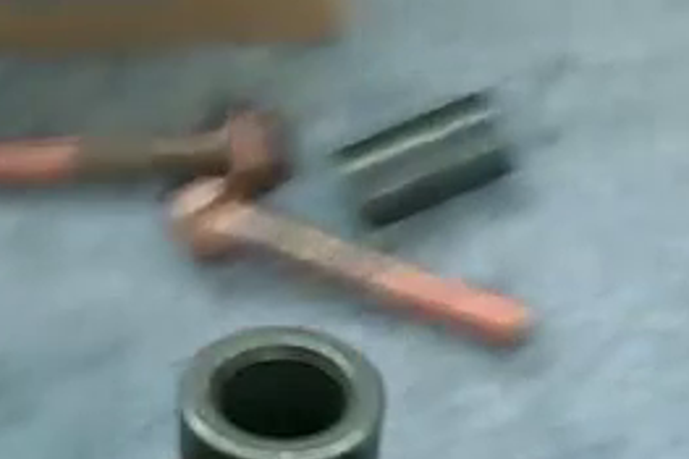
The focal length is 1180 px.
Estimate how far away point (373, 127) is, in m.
0.253
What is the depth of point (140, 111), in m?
0.267
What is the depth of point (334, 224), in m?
0.247
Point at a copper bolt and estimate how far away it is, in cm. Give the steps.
Location: (218, 224)
Edge pixels: (174, 204), (517, 343)
Size in pixels = √((517 - 174)² + (343 - 204)²) = 370 px
Actual size ≈ 7.4 cm
Depth = focal length × actual size / size in pixels = 1180 × 7.4 / 370 = 23.6 cm
